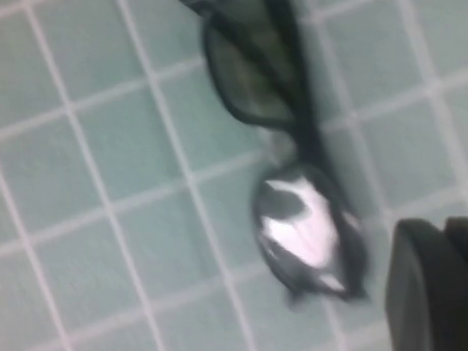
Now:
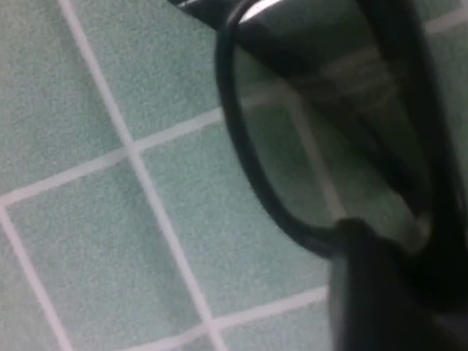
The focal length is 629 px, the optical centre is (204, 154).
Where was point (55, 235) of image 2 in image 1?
[103, 129]
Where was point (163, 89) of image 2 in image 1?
[171, 46]
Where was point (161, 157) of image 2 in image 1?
[168, 83]
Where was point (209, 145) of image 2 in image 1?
[195, 77]
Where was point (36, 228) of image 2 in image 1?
[92, 124]
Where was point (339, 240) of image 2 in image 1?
on the gripper
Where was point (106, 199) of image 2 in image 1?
[135, 107]
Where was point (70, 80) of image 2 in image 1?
[119, 39]
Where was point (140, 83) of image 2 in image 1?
[159, 43]
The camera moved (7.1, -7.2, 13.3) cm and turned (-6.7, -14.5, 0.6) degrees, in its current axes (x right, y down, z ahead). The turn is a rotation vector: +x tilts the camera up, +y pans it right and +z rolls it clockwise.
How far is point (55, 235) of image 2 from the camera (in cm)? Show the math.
In image 1: (103, 129)
Lens distortion: small
Corrected for the turn = (103, 129) rotated by (6.7, 14.5, -0.6) degrees = (263, 55)
Parallax in x = 263 - 55 = 208 px
Pixels from centre = 263 - 204 = 59 px
Depth = (focal length * move right - pixels from centre * move ahead) / parallax = (629 * 7.1 - 59 * 13.3) / 208 = (4465.9 - 784.7) / 208 = 3681.2 / 208 = 17.7 cm
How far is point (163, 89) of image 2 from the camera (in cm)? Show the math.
In image 1: (171, 46)
Lens distortion: small
Corrected for the turn = (171, 46) rotated by (6.7, 14.5, -0.6) degrees = (332, -35)
Parallax in x = 332 - 163 = 169 px
Pixels from centre = 332 - 204 = 128 px
Depth = (focal length * move right - pixels from centre * move ahead) / parallax = (629 * 7.1 - 128 * 13.3) / 169 = (4465.9 - 1702.4) / 169 = 2763.5 / 169 = 16.4 cm
